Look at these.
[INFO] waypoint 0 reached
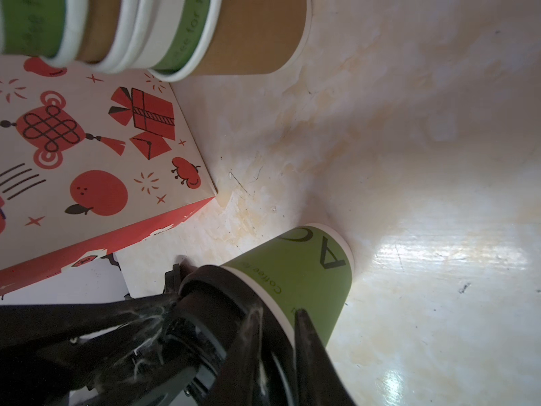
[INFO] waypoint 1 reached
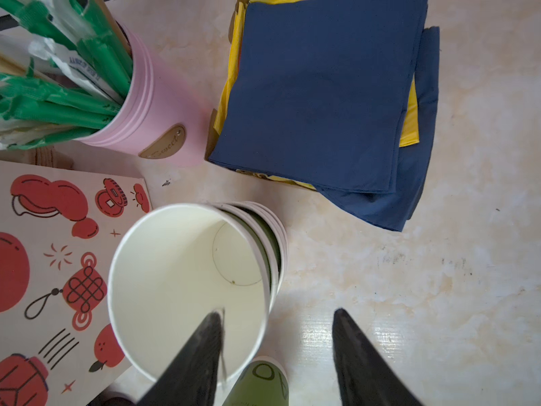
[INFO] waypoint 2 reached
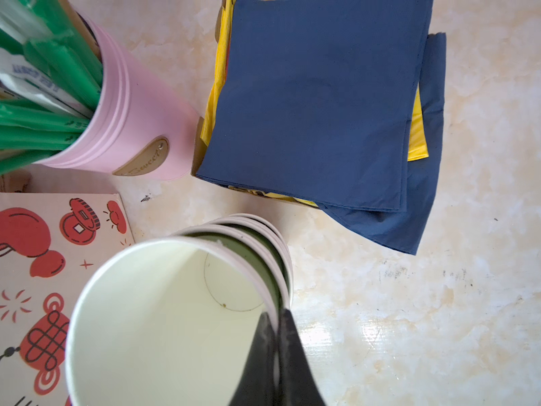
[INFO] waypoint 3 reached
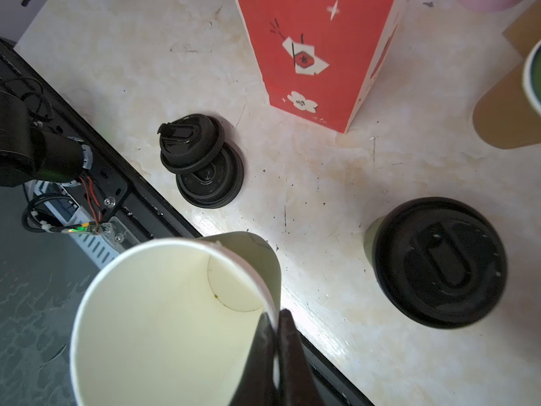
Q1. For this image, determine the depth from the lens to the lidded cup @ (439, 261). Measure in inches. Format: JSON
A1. {"estimate_in": 6.1}

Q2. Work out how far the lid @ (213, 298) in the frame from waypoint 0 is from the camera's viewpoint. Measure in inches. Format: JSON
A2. {"estimate_in": 4.4}

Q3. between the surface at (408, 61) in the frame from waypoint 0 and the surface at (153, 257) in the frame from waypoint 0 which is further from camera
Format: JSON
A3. {"estimate": "surface at (153, 257) in the frame from waypoint 0"}

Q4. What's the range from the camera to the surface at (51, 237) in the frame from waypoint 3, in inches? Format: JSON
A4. {"estimate_in": 14.2}

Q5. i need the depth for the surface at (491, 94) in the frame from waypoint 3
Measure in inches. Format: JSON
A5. {"estimate_in": 8.9}

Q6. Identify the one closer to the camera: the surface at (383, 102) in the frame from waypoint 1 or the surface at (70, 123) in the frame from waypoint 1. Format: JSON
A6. {"estimate": "surface at (70, 123) in the frame from waypoint 1"}

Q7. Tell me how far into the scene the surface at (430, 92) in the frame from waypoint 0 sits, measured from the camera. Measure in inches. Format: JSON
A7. {"estimate_in": 4.8}

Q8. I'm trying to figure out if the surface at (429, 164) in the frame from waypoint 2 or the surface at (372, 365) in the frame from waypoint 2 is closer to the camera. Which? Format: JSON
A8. {"estimate": "surface at (429, 164) in the frame from waypoint 2"}

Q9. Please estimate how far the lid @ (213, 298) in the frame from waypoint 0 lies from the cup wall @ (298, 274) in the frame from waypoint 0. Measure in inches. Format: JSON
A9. {"estimate_in": 1.9}

